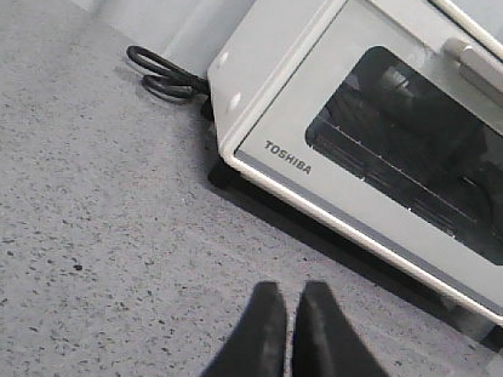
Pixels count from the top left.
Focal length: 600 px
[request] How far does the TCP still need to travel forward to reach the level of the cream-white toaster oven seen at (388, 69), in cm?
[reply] 31.0
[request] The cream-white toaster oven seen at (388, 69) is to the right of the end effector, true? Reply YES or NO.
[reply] YES
